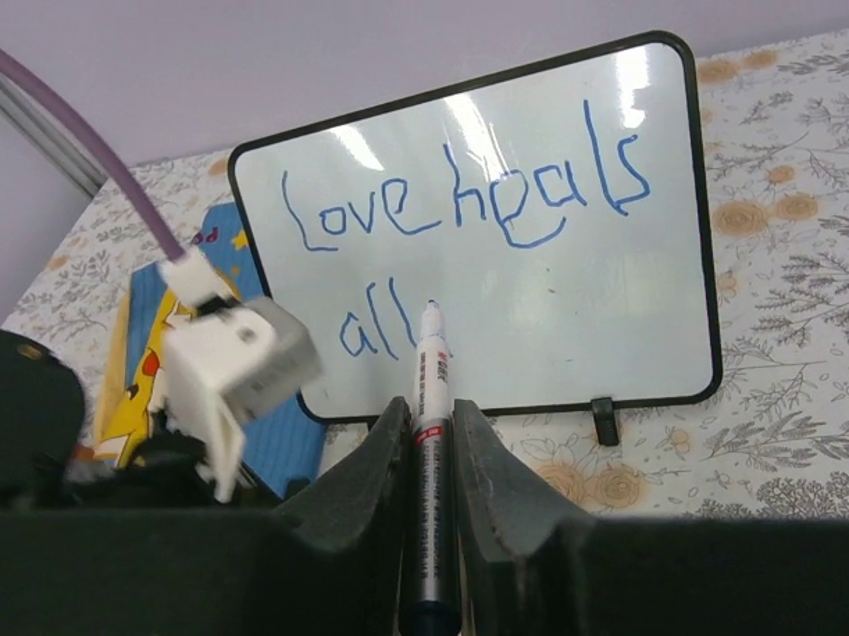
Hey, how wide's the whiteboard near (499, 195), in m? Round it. 0.21 meters
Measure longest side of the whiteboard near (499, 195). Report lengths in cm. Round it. 30 centimeters
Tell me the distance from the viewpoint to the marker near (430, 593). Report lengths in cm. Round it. 9 centimeters
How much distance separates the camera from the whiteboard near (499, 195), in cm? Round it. 36 centimeters
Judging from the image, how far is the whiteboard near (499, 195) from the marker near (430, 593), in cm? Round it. 30 centimeters
